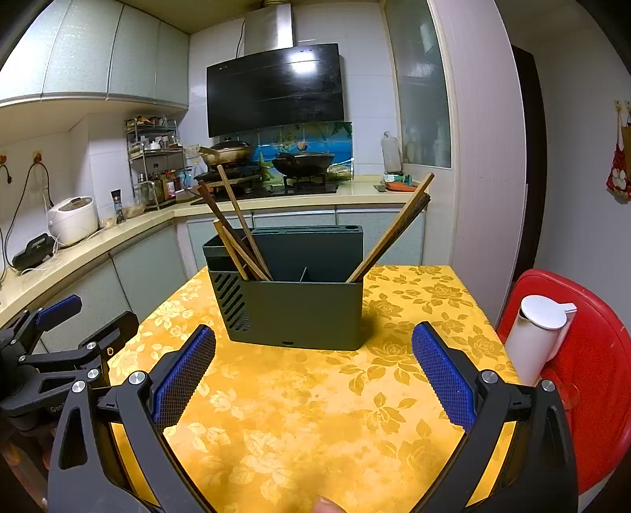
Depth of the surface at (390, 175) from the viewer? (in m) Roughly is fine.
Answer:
about 1.30 m
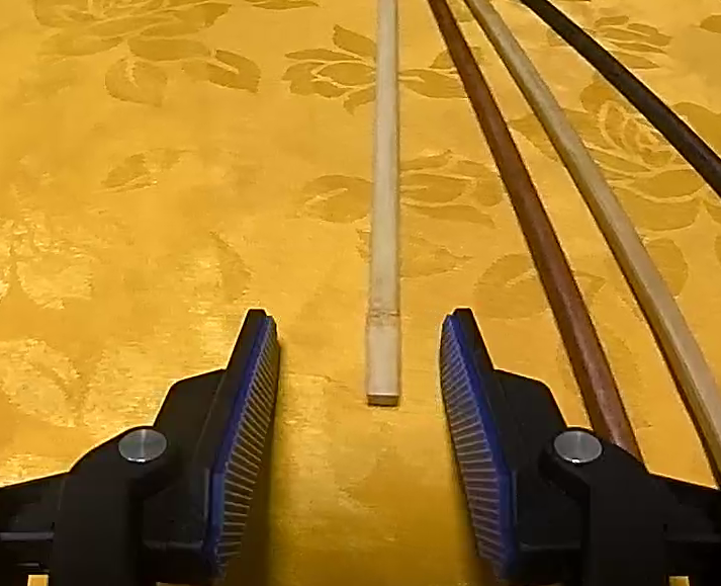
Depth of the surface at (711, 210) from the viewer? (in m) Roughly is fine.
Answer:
about 0.16 m
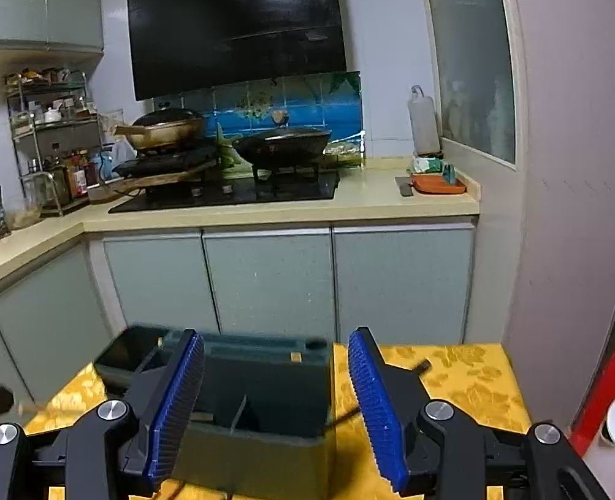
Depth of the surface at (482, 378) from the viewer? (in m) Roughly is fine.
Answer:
about 0.46 m
